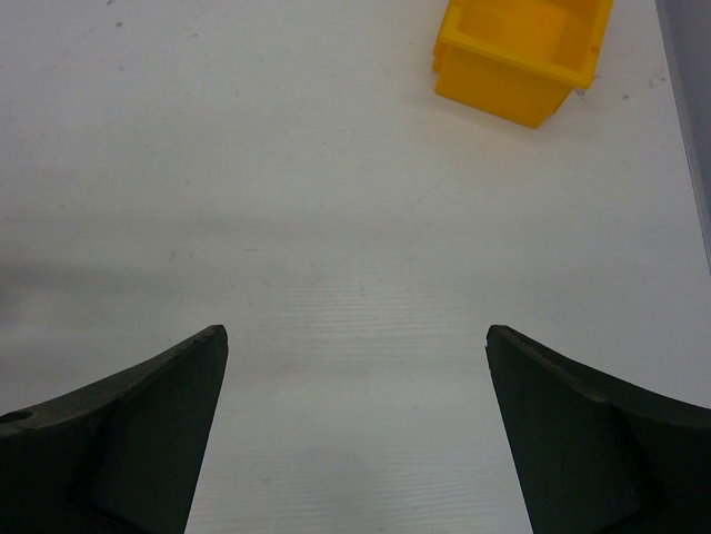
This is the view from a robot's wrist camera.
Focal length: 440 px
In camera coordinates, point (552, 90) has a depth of 35 cm.
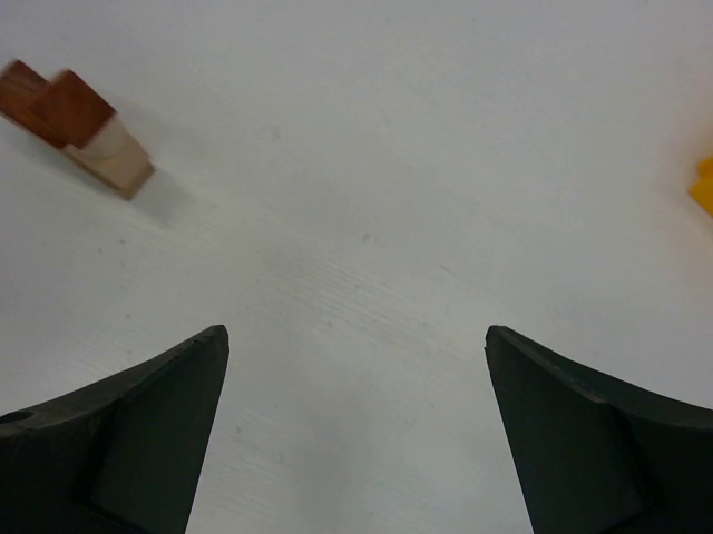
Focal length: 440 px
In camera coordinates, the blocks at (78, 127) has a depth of 23 cm.
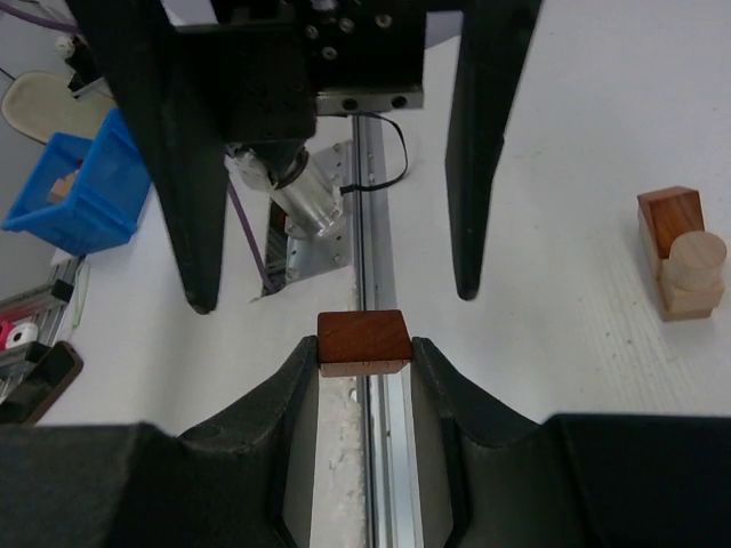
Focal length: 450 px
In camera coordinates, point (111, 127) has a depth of 69 cm.
